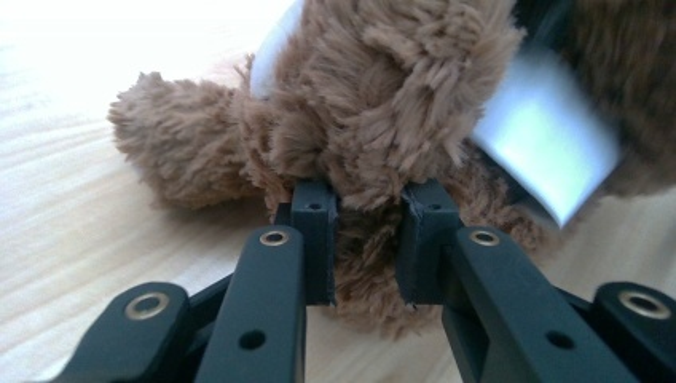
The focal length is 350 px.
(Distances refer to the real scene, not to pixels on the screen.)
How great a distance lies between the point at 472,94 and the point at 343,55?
0.114ft

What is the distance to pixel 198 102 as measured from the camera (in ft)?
0.527

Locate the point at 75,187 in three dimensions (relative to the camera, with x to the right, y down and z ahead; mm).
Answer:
(-145, -2, 190)

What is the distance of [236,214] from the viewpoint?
0.195 meters

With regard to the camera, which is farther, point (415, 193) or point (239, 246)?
point (239, 246)

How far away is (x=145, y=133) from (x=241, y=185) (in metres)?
0.049

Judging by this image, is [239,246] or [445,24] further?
[239,246]

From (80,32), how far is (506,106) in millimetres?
323

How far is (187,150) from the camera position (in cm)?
15.3

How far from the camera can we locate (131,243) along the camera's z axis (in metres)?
0.176

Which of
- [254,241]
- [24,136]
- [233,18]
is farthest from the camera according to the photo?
[233,18]

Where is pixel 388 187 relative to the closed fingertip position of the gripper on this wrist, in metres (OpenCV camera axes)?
(0.004, -0.003, -0.018)

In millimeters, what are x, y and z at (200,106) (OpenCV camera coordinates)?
(-64, -40, 160)

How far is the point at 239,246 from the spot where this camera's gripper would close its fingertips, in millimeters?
99

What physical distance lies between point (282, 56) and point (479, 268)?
0.075m

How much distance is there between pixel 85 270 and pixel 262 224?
0.086m

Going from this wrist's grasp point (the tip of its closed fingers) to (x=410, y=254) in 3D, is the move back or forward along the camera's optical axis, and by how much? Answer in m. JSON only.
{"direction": "back", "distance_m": 0.024}

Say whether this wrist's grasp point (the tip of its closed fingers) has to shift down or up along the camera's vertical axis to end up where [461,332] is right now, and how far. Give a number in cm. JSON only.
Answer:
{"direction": "down", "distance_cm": 2.8}

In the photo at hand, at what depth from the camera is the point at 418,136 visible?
3.54 inches

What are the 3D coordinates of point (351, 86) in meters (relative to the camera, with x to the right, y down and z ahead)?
(0.003, -0.027, 0.090)

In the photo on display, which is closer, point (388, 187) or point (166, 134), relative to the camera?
point (388, 187)

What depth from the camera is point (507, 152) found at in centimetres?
10.4

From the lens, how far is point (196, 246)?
18.0 centimetres

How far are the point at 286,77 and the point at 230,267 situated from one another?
4.47 inches

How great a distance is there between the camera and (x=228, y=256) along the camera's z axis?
0.589ft

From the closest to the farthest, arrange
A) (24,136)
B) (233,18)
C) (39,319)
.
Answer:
(39,319) < (24,136) < (233,18)

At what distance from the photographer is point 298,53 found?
95mm
